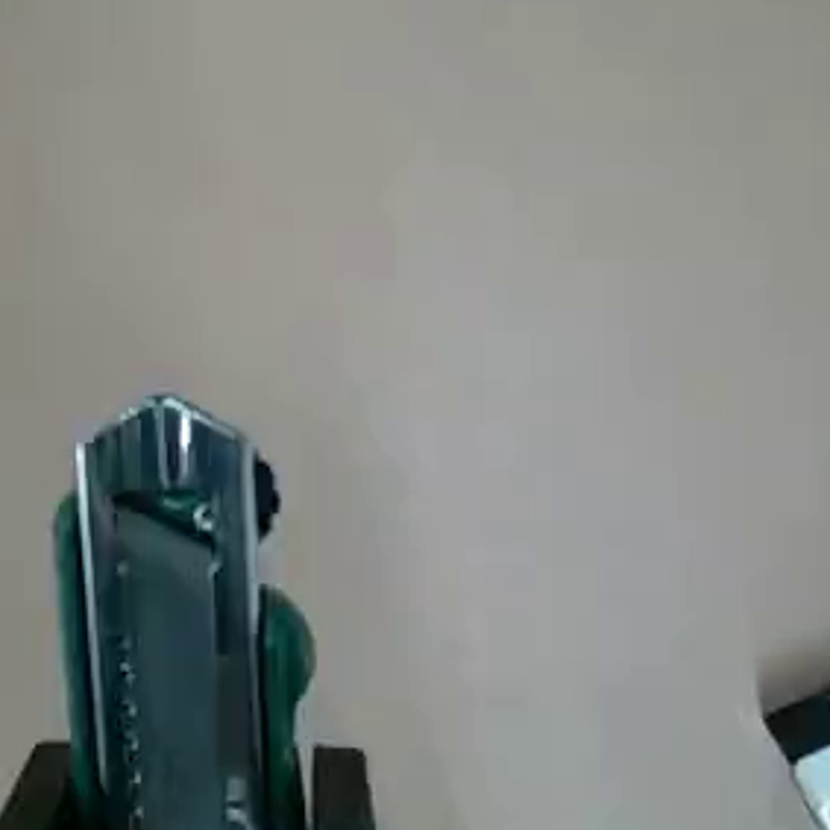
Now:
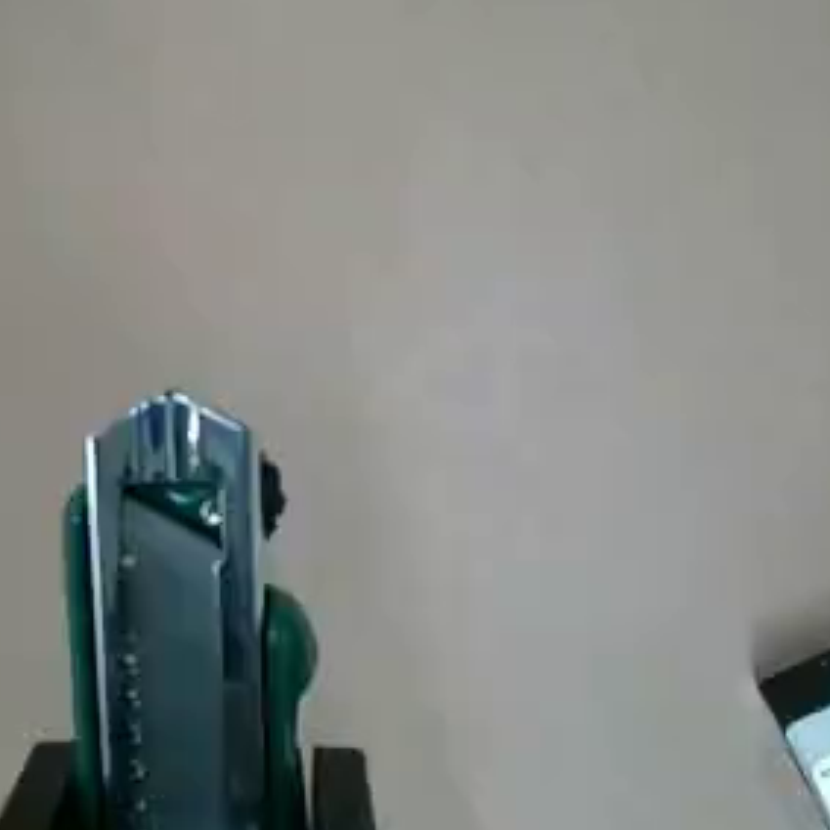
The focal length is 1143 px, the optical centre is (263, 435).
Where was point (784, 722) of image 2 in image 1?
[792, 758]
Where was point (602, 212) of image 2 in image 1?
[600, 240]
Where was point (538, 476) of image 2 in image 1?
[536, 508]
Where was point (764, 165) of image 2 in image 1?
[765, 191]
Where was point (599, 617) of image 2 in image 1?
[601, 651]
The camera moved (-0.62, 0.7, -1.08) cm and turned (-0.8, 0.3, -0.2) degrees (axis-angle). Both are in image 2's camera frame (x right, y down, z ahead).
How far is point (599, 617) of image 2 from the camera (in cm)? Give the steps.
Same point in image 1: (601, 651)
Lens distortion: small
With the camera's turn undone = (601, 651) rotated by (0.8, -0.3, 0.2) degrees = (593, 635)
Disparity in y = 635 - 617 = 18 px
Pixels from centre = 635 - 435 = 200 px
Depth = (focal length × move down - pixels from centre × move ahead) / disparity = (1143 × 0.7 - 200 × (-1.08)) / 18 = (800.1 - (-216)) / 18 = 1016.1 / 18 = 56.5 cm
